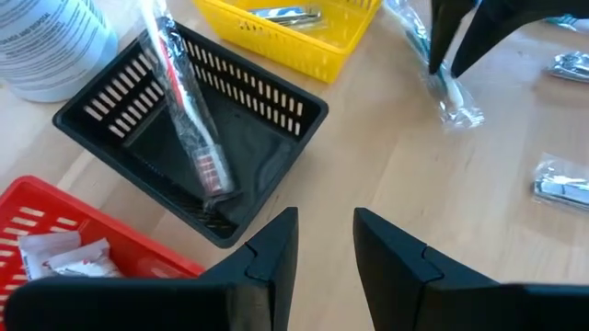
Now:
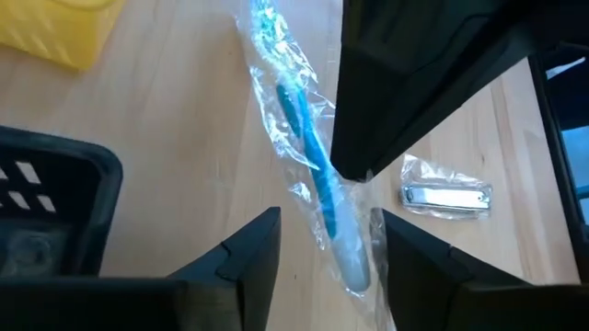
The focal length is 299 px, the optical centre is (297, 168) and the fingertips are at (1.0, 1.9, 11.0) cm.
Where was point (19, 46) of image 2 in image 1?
[308, 72]
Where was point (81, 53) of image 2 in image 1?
[331, 75]
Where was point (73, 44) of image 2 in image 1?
[329, 71]
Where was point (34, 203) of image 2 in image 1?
[293, 128]
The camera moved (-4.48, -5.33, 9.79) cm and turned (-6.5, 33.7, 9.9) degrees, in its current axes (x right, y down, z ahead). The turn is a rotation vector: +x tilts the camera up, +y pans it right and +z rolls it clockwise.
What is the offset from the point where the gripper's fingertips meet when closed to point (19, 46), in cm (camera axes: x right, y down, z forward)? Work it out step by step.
Same point in image 1: (308, 72)
Lens distortion: small
With the camera's turn undone = (308, 72) rotated by (6.5, -33.7, -9.9) degrees = (82, 26)
Shift in x = 82 − 19 = 63 px
Pixels from centre = 82 − 297 = -215 px
Depth = (focal length × move right − pixels from centre × move ahead) / shift = (299 × (-4.48) − (-215) × 9.79) / 63 = (-1339.52 − (-2104.85)) / 63 = 765.33 / 63 = 12.1 cm
Right of the camera ≈ -11.4 cm
Down from the camera ≈ -5.0 cm
From the fingertips = (right, down, depth) − fingertips = (-11.4, -5.0, 12.1) − (1.0, 1.9, 11.0) = (-12.4, -6.9, 1.1) cm
If I closed now, would that point be between the fingertips? no
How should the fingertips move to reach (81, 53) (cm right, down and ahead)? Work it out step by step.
Same point in image 1: (331, 75)
Lens distortion: small, but there's too little parallax to triangulate reliably
Depth ≈ 11.3 cm
Right of the camera = (x − centre x) × depth / focal length = (81 − 297) × 11.3 / 299 = -8.2 cm
Down from the camera = (y − centre y) × depth / focal length = (53 − 168) × 11.3 / 299 = -4.3 cm
From the fingertips = (right, down, depth) − fingertips = (-8.2, -4.3, 11.3) − (1.0, 1.9, 11.0) = (-9.2, -6.2, 0.3) cm
If I closed now, would that point be between the fingertips? no
